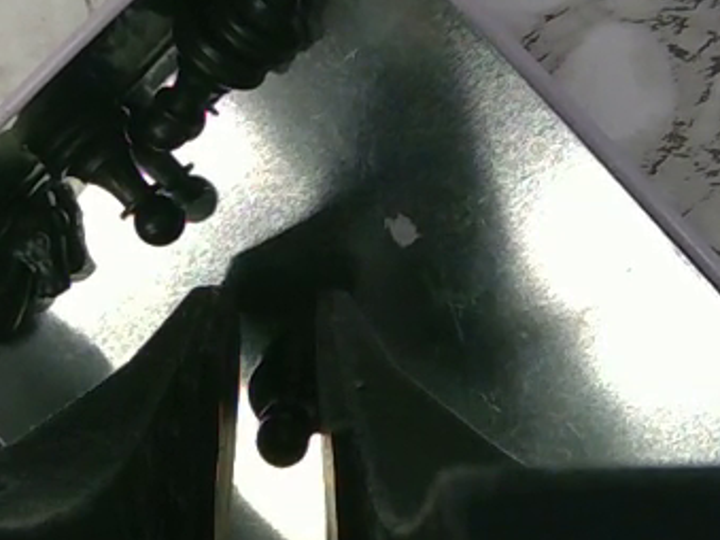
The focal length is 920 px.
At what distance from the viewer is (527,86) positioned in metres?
0.142

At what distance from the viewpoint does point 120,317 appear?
15.9 centimetres

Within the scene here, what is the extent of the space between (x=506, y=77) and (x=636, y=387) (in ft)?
0.182

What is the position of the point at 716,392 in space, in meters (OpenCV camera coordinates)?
(0.058, 0.019, 0.155)

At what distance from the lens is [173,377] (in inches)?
4.07

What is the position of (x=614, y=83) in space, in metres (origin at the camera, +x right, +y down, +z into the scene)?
(0.040, -0.029, 0.144)

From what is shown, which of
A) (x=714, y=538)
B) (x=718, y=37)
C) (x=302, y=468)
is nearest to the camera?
(x=714, y=538)

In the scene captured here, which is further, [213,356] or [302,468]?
[302,468]

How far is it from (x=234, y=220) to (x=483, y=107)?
0.144ft

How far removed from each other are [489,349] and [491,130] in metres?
0.036

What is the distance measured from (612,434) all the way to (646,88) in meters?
0.057

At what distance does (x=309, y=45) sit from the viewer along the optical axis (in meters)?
0.140

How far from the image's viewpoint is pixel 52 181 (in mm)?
150

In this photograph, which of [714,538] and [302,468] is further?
[302,468]

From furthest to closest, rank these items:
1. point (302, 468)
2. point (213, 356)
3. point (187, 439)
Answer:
point (302, 468), point (213, 356), point (187, 439)

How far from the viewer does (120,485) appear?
0.072 m

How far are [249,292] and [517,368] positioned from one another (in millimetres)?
46

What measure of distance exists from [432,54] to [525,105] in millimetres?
17

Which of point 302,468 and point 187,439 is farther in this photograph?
point 302,468

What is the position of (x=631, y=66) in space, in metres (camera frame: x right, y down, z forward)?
(0.042, -0.032, 0.143)

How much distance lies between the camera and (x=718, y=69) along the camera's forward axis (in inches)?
5.61

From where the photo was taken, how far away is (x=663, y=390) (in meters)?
0.155

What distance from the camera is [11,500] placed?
0.068 metres
